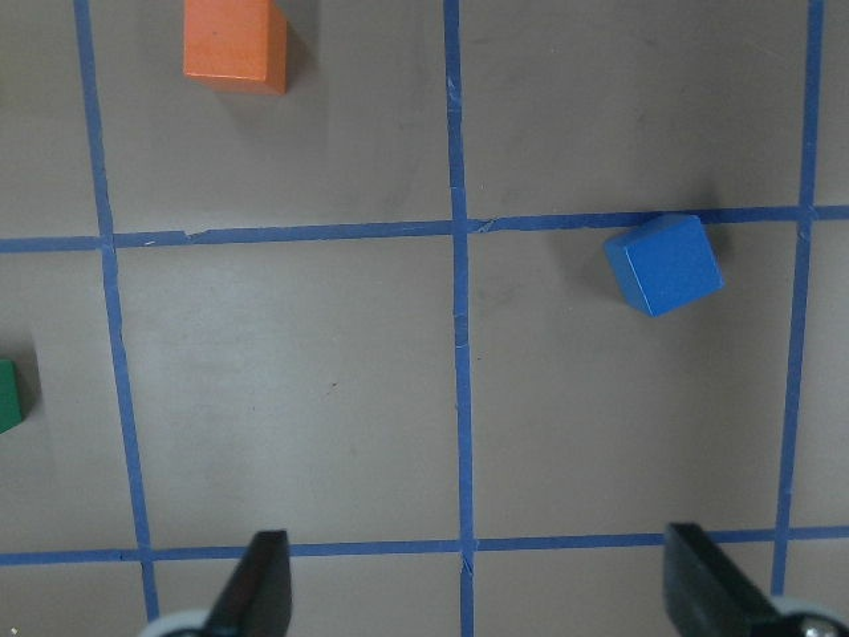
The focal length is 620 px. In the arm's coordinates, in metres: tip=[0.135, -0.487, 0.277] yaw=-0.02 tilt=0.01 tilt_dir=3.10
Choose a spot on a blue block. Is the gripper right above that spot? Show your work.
Blue block: pixel (665, 266)
Spot straight below the gripper: (448, 355)
Error right in the picture ≈ 0.133 m
Error up in the picture ≈ 0.063 m
Picture right, in the arm's axes = (cos(yaw), sin(yaw)) = (cos(-0.02), sin(-0.02)) = (1.000, -0.020)
Picture up, in the arm's axes = (-sin(yaw), cos(yaw)) = (0.020, 1.000)
Move = error right * picture right + error up * picture up = 0.133 * (1.000, -0.020) + 0.063 * (0.020, 1.000) = (0.134, 0.060) m
New position = tip + move = (0.135, -0.487) + (0.134, 0.060) = (0.269, -0.427) m
Length of the move = sqrt(0.134^2 + 0.060^2) = 0.147 m
Lined up (within 0.02 m)? 0.147 >= 0.02, so no
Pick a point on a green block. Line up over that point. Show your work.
Green block: pixel (9, 405)
Spot straight below the gripper: (448, 355)
Error right in the picture ≈ -0.313 m
Error up in the picture ≈ -0.027 m
Picture right, in the arm's axes = (cos(yaw), sin(yaw)) = (cos(-0.02), sin(-0.02)) = (1.000, -0.020)
Picture up, in the arm's axes = (-sin(yaw), cos(yaw)) = (0.020, 1.000)
Move = error right * picture right + error up * picture up = -0.313 * (1.000, -0.020) + (-0.027) * (0.020, 1.000) = (-0.314, -0.021) m
New position = tip + move = (0.135, -0.487) + (-0.314, -0.021) = (-0.179, -0.508) m
Length of the move = sqrt((-0.314)^2 + (-0.021)^2) = 0.315 m
Lined up already (within 0.02 m)? 0.315 >= 0.02, so no
